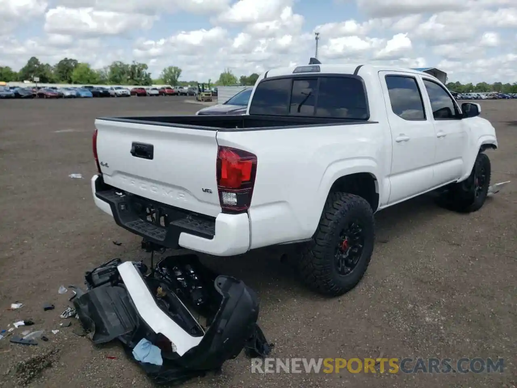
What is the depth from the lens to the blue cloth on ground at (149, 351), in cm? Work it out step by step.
Edges: (135, 346), (162, 363)
Physical size across the line of sight ≈ 21.4 cm
Size in the image = √((162 - 135)² + (363 - 346)²) = 32 px
Focal length ≈ 440 px
Depth = focal length × physical size / size in the image = 440 × 21.4 / 32 = 294.2 cm
